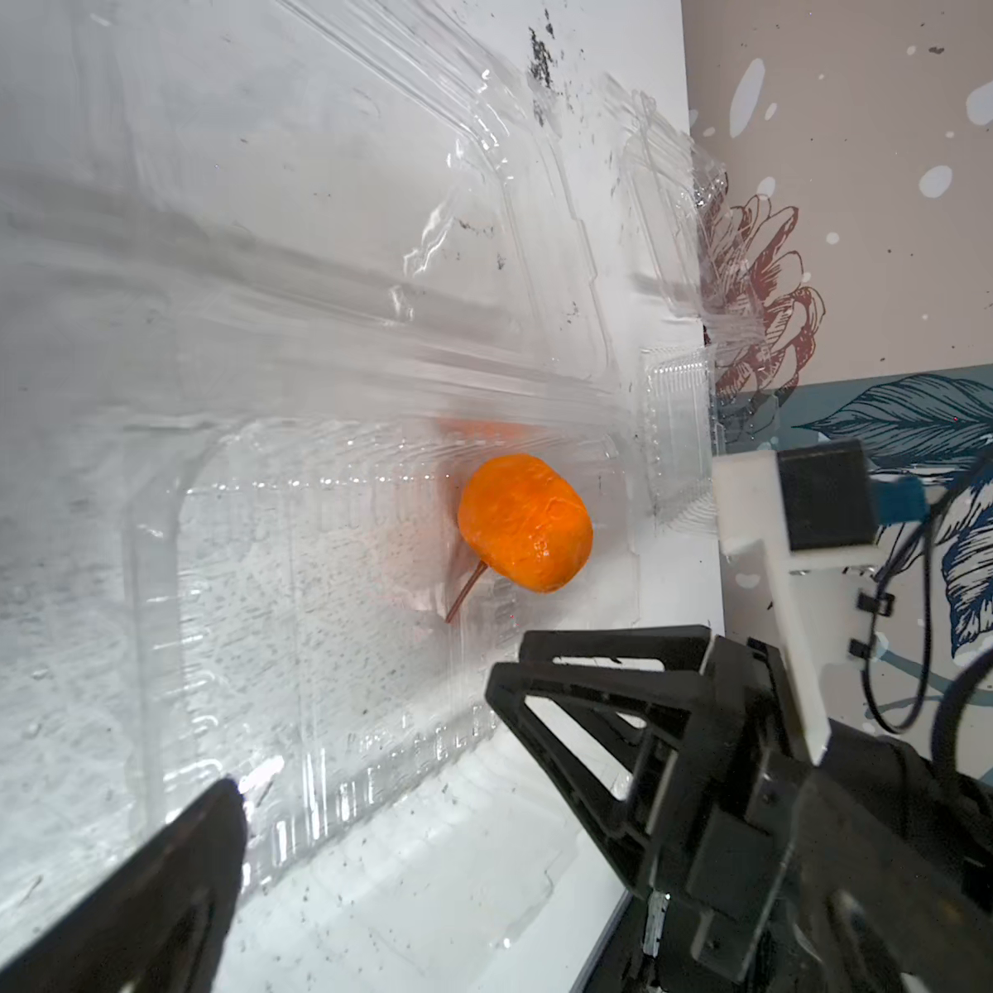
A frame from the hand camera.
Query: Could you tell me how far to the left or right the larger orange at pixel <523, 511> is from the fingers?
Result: 0.1 in right
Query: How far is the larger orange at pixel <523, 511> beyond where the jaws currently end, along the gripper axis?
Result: around 5.1 in
